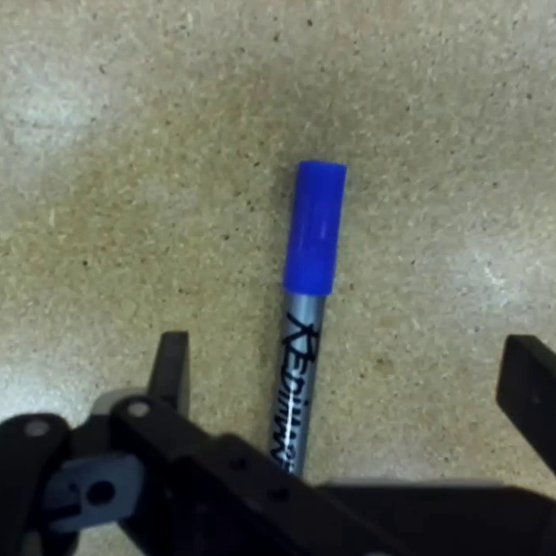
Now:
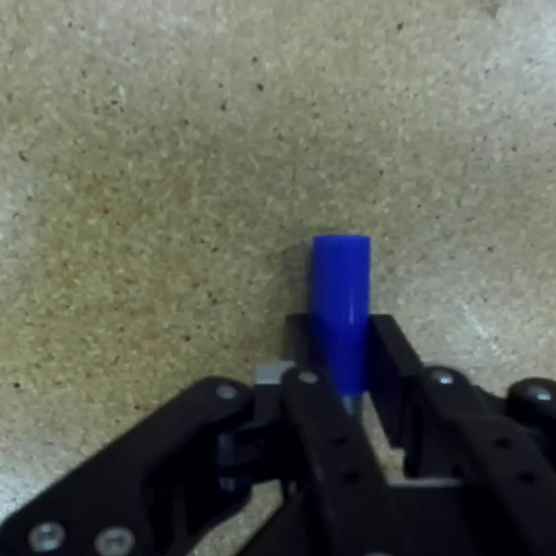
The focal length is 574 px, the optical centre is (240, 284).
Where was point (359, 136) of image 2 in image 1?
[392, 74]
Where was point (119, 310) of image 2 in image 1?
[172, 209]
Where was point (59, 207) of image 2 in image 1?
[129, 116]
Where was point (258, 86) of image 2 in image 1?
[308, 22]
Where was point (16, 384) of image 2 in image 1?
[84, 261]
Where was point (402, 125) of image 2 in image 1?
[431, 67]
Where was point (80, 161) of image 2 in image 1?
[149, 78]
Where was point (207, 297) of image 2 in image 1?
[246, 204]
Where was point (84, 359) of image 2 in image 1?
[140, 247]
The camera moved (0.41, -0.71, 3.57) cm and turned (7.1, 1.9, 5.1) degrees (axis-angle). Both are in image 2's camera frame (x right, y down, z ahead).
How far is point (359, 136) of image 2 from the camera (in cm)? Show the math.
Same point in image 1: (392, 74)
Lens distortion: small
Corrected for the turn = (392, 74) rotated by (-7.1, -1.9, -5.1) degrees = (351, 142)
Parallax in x = 351 - 359 = -8 px, too small to triangulate
Estimated depth ≈ 18.8 cm
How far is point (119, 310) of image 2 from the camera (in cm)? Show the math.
Same point in image 1: (172, 209)
Lens distortion: small
Corrected for the turn = (172, 209) rotated by (-7.1, -1.9, -5.1) degrees = (150, 287)
Parallax in x = 150 - 119 = 31 px
Pixels from centre = 150 - 240 = -90 px
Depth = (focal length * move right - pixels from centre * move ahead) / parallax = (574 * 0.41 - (-90) * 3.57) / 31 = (235.34 - (-321.3)) / 31 = 556.64 / 31 = 18.0 cm
